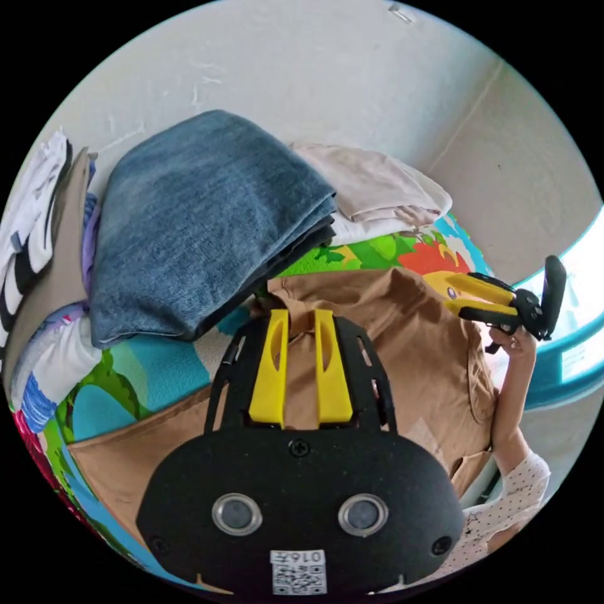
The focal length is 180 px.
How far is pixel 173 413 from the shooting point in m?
0.174

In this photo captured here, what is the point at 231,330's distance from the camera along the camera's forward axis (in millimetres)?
233

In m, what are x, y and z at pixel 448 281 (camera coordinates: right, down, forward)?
(0.373, -0.068, 0.362)

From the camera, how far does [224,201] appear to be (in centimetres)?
17.0

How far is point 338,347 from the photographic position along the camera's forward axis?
0.296ft

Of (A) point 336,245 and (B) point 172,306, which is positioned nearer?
(B) point 172,306

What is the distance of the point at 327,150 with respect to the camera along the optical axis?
40.8 cm

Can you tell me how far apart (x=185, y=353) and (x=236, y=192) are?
218 mm

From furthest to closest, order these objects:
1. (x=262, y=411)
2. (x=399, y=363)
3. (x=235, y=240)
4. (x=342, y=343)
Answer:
(x=399, y=363)
(x=235, y=240)
(x=342, y=343)
(x=262, y=411)

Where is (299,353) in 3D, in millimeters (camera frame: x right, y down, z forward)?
(-6, 62, 234)

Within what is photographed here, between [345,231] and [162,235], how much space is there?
282 millimetres

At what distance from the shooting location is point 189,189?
0.165 m

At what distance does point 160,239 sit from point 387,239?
16.50 inches

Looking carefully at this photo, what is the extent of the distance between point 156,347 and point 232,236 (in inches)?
7.55

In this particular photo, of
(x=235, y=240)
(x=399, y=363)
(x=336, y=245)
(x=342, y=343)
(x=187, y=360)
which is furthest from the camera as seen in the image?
(x=336, y=245)

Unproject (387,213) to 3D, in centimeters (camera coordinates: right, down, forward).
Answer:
(17.7, -19.9, 31.9)

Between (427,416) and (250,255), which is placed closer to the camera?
(250,255)

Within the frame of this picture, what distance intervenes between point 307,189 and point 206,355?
9.77 inches

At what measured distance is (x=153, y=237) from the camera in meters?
0.140

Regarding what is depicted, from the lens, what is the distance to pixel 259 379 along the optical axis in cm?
7.4

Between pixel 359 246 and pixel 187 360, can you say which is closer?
pixel 187 360

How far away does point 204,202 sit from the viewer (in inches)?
6.46

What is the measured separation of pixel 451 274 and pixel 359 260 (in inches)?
11.76
